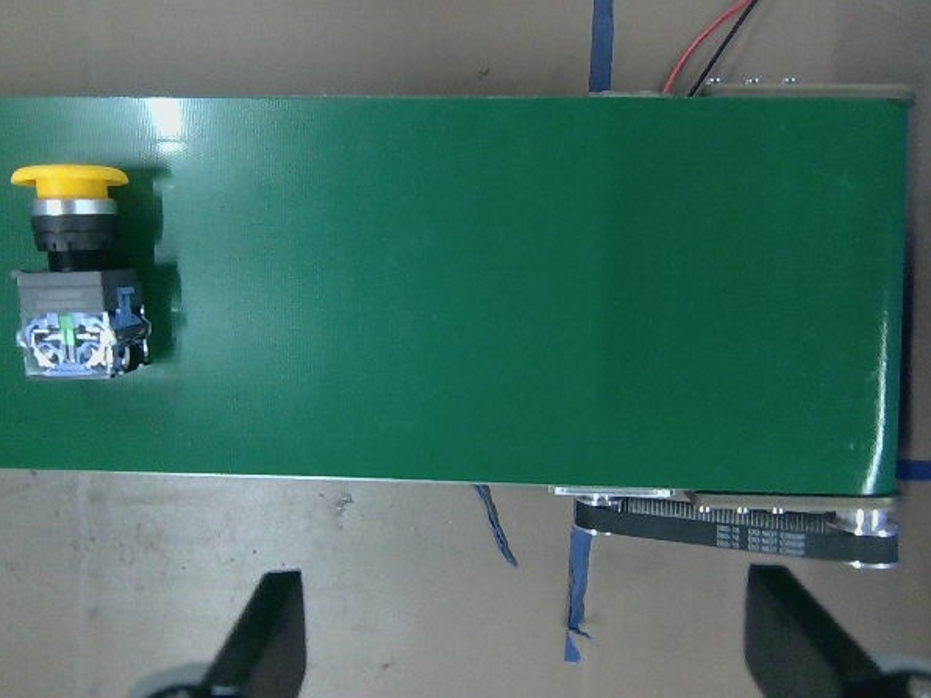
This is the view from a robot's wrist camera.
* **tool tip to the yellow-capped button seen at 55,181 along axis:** 11.8 centimetres
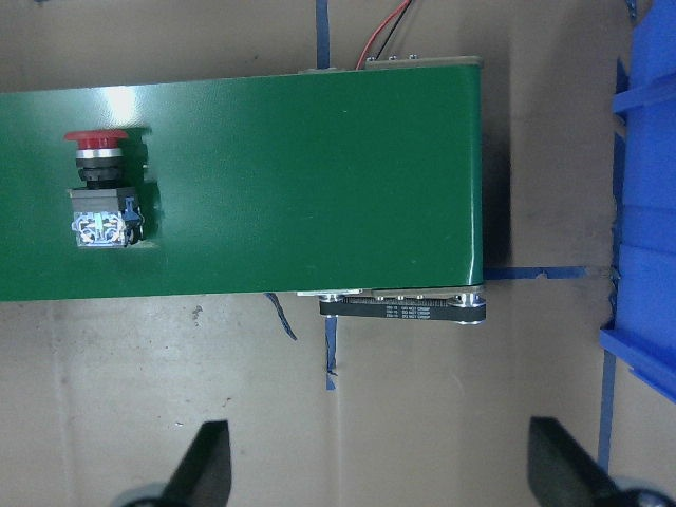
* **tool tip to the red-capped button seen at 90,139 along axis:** 17.9 centimetres
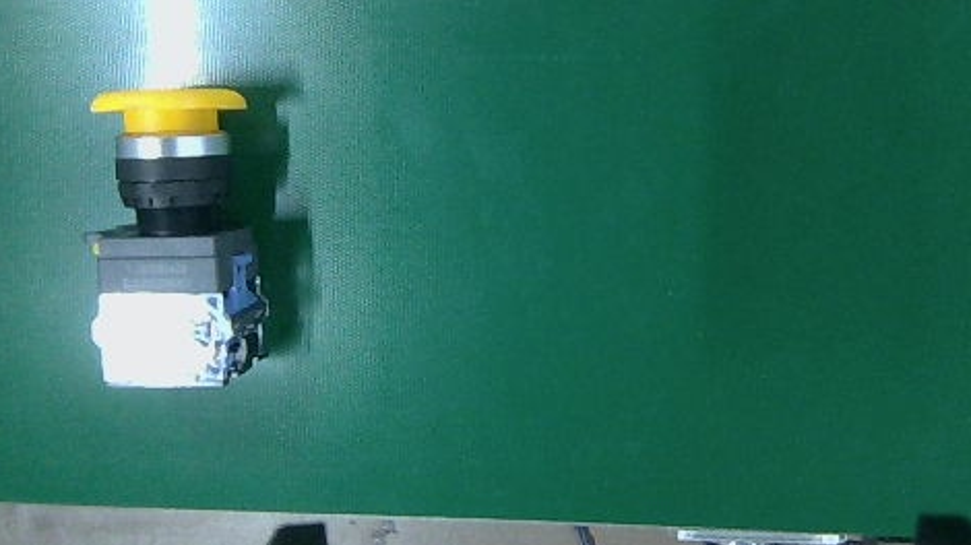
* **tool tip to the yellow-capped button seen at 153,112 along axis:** 10.1 centimetres
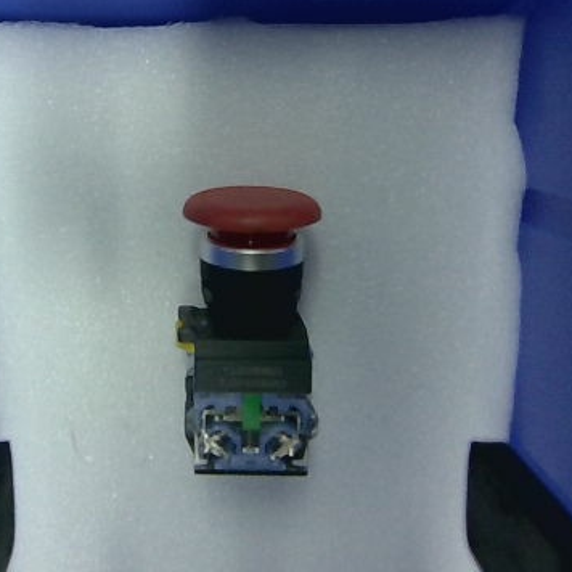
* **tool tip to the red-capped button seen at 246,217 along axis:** 4.0 centimetres
